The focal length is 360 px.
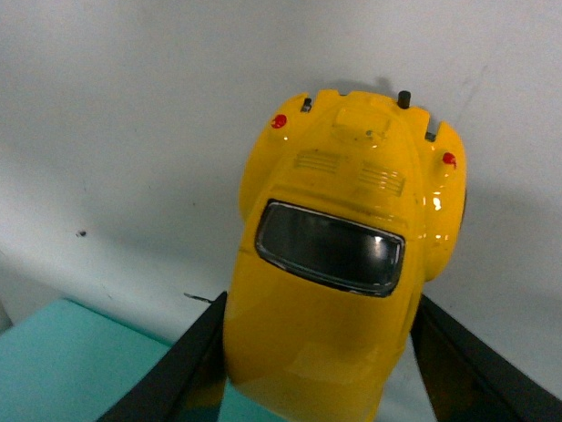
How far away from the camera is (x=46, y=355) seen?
6.04 inches

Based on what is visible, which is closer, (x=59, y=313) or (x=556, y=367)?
(x=556, y=367)

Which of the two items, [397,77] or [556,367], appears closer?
[397,77]

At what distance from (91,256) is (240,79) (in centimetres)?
11.4

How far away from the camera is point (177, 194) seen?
0.123 meters

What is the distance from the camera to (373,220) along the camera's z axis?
68mm

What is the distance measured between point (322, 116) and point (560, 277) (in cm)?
7.4

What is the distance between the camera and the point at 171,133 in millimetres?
111

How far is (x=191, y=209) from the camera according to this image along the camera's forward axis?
12.4 cm

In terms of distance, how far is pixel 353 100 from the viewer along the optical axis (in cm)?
7.8

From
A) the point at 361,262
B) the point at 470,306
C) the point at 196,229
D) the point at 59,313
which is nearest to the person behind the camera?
the point at 361,262

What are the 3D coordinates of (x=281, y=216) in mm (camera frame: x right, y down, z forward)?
(0, 1, 72)

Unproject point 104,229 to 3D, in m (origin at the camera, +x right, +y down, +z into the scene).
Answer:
(-0.072, 0.007, 0.148)

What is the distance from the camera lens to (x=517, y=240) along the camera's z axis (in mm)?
90

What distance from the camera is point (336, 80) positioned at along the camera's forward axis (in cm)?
8.6

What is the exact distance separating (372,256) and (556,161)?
4.8cm

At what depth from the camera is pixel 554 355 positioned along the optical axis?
10.3 cm

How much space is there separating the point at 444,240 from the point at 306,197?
0.104ft

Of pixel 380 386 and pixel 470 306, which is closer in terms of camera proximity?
pixel 380 386

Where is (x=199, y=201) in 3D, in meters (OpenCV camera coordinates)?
(-0.027, -0.003, 0.121)

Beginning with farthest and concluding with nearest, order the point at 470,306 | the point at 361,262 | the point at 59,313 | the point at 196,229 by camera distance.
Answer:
the point at 59,313 → the point at 196,229 → the point at 470,306 → the point at 361,262

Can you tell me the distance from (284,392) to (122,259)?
10.6 cm
